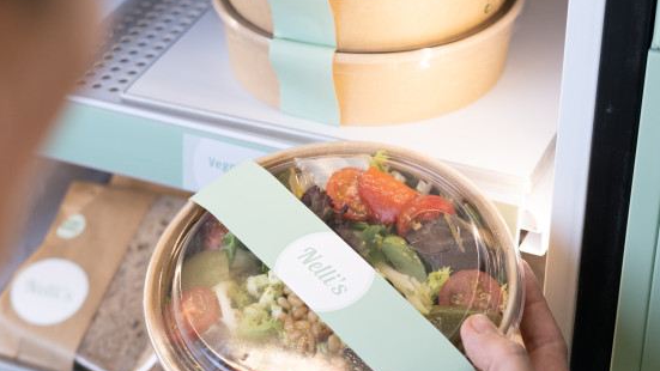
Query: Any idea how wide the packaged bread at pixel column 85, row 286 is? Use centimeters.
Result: Roughly 11.3 cm
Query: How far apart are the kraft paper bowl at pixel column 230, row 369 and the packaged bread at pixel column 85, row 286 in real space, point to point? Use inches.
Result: Roughly 9.6 in
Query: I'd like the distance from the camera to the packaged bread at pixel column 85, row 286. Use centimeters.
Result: Roughly 98.5 cm
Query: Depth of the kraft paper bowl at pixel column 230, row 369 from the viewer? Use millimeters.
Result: Roughly 766 mm
